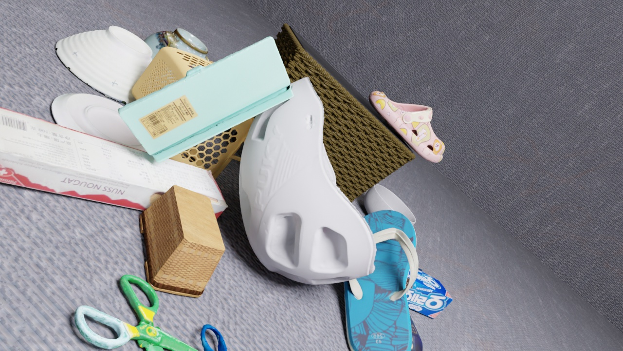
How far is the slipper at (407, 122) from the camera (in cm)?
88.7
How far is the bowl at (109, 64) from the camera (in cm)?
73.3
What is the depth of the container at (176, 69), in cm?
69.6
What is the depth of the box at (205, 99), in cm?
53.2
